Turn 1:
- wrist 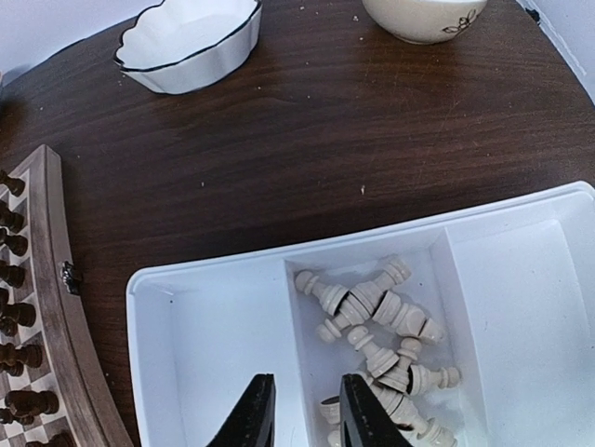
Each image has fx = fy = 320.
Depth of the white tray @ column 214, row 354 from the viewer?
164 millimeters from the camera.
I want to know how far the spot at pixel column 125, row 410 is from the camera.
Roughly 157 millimeters from the viewpoint.
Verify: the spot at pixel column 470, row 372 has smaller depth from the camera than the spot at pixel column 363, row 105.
yes
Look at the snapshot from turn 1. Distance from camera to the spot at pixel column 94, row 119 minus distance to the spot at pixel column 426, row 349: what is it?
Around 110 millimeters, I think.
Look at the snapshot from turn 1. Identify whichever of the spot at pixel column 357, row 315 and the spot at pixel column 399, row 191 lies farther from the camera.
Farther: the spot at pixel column 399, row 191
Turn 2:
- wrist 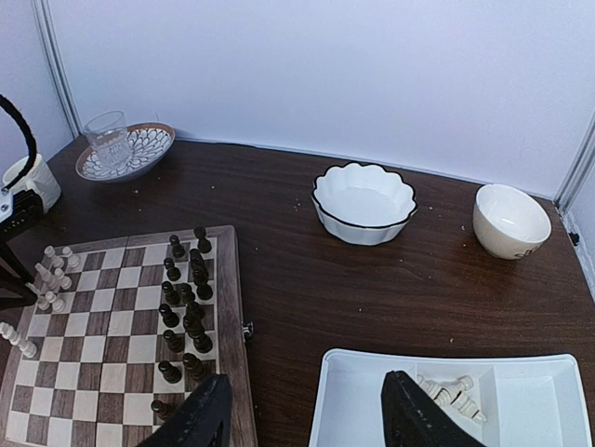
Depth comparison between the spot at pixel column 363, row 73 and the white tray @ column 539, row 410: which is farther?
the spot at pixel column 363, row 73
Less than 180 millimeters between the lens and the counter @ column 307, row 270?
no
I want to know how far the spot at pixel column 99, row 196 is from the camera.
476 millimeters from the camera.
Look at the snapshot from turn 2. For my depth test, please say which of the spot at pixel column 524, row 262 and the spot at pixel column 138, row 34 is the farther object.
The spot at pixel column 138, row 34 is farther.
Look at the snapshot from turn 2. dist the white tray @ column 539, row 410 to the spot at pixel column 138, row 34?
Somewhere around 859 millimeters.
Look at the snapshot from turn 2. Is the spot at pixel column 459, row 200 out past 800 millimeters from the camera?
no
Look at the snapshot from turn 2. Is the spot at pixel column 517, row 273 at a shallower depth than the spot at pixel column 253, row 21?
yes
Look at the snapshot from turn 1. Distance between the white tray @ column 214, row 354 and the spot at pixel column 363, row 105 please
It comes to 193 millimeters.
